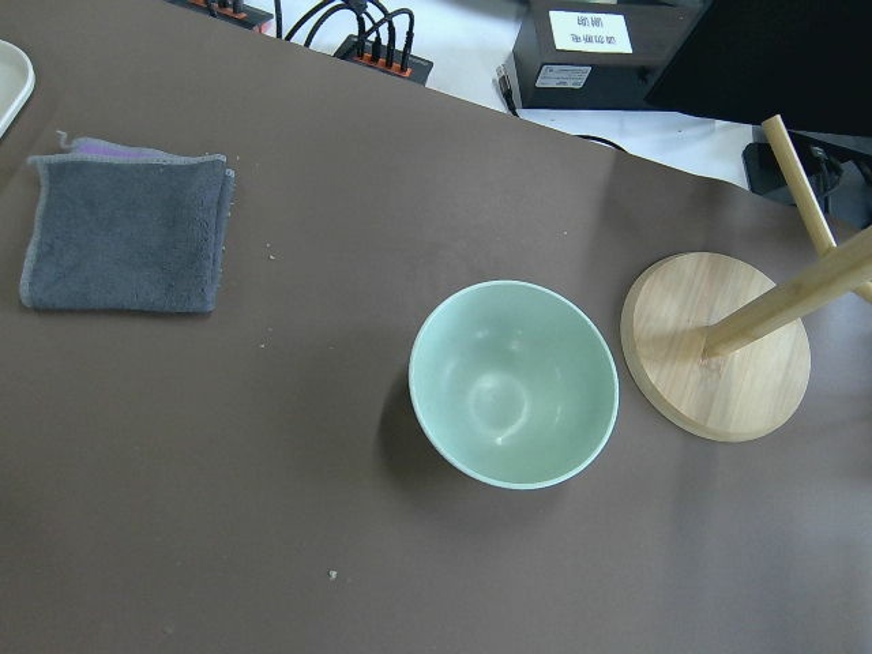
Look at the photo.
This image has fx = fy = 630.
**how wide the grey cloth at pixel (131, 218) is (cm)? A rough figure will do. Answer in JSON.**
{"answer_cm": 12}

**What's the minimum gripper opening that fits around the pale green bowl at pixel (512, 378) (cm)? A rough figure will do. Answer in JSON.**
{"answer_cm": 13}

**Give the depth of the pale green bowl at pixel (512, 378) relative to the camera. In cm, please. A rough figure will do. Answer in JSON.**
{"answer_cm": 44}

